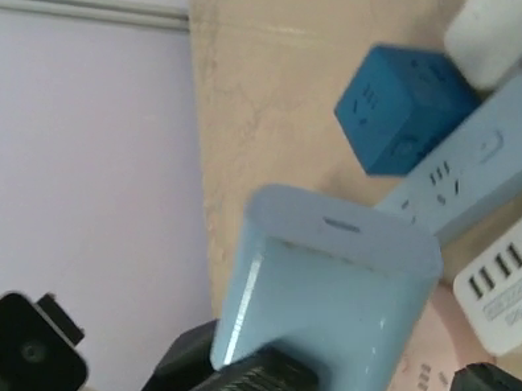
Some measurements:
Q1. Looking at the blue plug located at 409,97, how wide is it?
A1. 0.079 m.

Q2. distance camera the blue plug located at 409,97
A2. 0.289 m.

